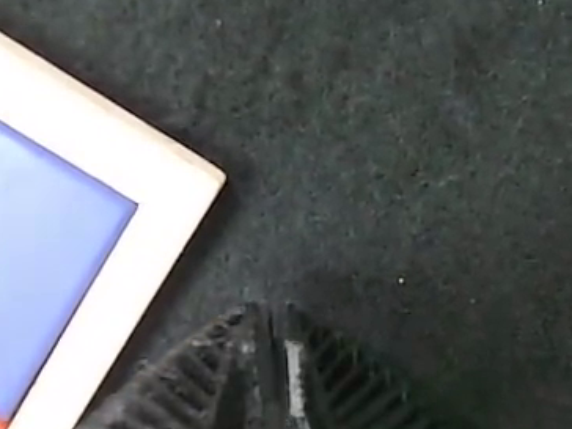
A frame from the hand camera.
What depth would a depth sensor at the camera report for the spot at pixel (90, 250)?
around 121 mm
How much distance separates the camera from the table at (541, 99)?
around 122 mm
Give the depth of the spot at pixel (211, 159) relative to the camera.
around 125 mm
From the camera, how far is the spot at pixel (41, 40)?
around 121 mm
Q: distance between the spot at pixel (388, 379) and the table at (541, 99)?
around 55 mm
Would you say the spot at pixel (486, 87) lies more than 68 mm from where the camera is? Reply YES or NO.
YES
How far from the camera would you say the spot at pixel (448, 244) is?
around 128 mm
